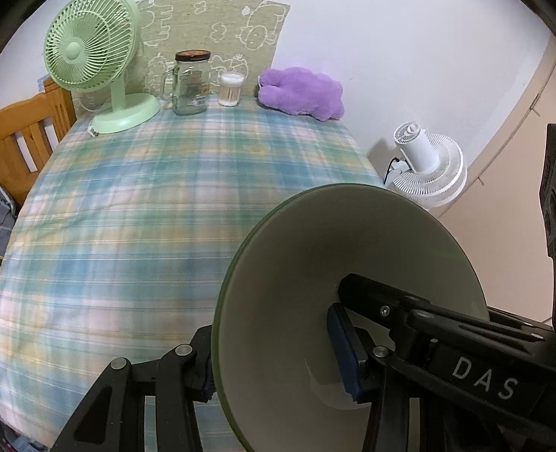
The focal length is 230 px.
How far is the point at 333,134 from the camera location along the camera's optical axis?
0.512 meters

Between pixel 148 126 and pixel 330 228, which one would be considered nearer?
pixel 330 228

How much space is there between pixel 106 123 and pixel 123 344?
1.411 feet

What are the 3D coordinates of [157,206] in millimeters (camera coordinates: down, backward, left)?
(-29, -279, 163)

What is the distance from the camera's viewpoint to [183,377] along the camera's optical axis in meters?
0.060

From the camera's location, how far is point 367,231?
111mm

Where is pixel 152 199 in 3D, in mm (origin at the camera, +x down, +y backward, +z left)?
(-40, -284, 174)

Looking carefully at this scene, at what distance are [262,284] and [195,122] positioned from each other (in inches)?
17.36

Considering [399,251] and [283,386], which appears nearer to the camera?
[283,386]

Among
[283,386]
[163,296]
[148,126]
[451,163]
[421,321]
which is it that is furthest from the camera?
[451,163]

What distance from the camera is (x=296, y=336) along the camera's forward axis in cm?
10.2

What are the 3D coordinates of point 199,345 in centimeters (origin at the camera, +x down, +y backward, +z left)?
(4.6, -7.7, 3.1)

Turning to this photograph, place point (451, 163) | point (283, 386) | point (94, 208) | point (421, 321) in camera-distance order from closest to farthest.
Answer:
point (421, 321) < point (283, 386) < point (94, 208) < point (451, 163)

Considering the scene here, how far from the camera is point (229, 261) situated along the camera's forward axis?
260 mm

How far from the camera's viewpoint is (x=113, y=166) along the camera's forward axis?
304 mm

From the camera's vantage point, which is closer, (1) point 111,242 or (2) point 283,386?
(2) point 283,386

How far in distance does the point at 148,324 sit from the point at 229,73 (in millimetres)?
526

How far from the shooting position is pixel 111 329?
176mm

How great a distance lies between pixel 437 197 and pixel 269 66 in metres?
0.602

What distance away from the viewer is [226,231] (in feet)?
0.929

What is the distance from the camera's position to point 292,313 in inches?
4.13

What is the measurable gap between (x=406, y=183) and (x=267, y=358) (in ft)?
2.417

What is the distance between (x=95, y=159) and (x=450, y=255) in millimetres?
489
